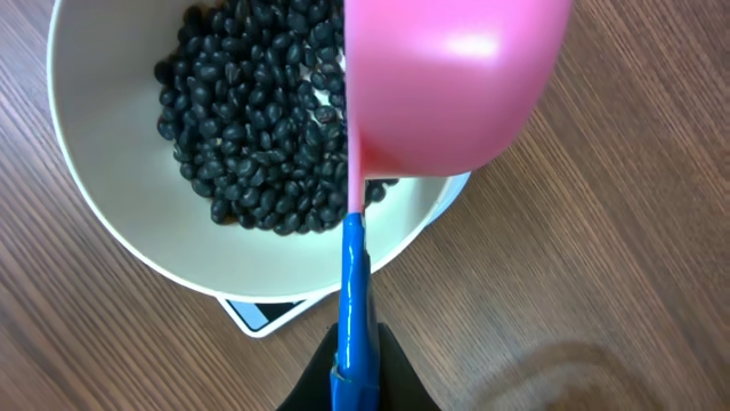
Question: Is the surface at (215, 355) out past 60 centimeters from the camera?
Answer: No

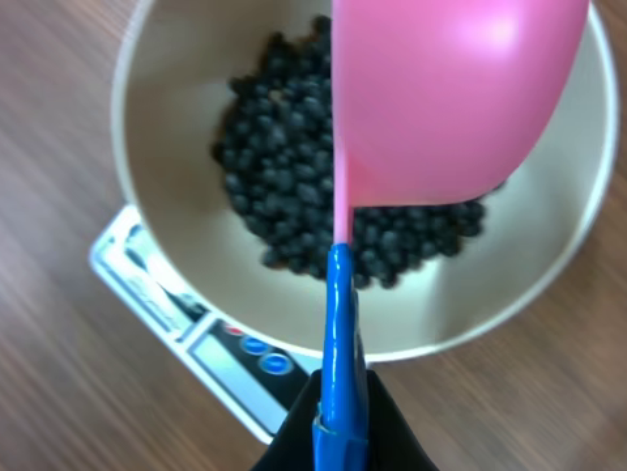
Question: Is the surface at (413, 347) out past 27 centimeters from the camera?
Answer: No

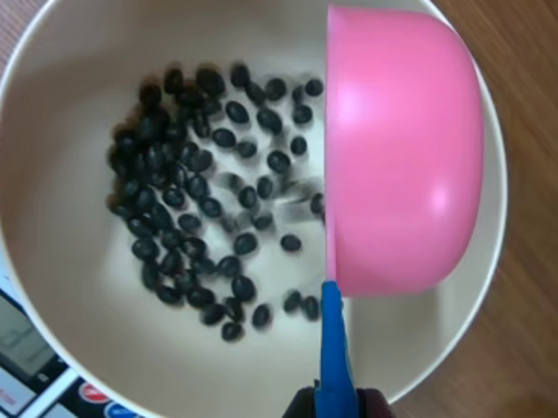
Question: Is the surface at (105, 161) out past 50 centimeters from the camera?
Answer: No

